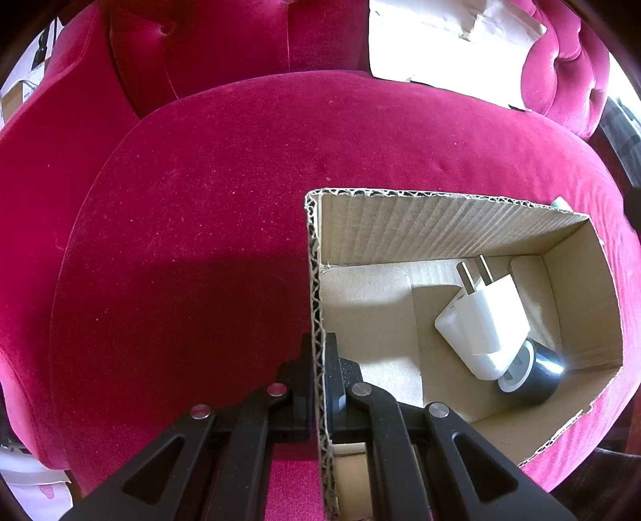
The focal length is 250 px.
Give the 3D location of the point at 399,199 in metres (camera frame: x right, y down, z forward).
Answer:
(0.033, -0.030, 0.090)

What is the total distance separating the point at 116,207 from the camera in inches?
6.99

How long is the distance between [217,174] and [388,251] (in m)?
0.15

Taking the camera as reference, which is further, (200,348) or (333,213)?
(200,348)

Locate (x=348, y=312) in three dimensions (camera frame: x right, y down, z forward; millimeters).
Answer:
(18, 20, 138)

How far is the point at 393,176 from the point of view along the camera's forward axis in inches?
6.94

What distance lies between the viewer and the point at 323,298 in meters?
0.14

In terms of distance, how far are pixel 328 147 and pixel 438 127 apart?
127 millimetres

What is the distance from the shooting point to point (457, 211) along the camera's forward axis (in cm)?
9.6

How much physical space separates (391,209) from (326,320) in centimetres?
7.1

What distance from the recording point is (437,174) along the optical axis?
0.18m

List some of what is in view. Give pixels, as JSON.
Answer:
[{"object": "short black cylinder", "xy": [533, 377]}, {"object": "white plastic plug adapter", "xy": [485, 321]}]

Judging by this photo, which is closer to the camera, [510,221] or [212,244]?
[510,221]

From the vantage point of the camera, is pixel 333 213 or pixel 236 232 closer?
pixel 333 213

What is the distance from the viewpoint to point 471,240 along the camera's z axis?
0.12 m

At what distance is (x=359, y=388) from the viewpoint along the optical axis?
0.262 feet

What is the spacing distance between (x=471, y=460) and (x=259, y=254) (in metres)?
0.15

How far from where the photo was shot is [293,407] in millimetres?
74
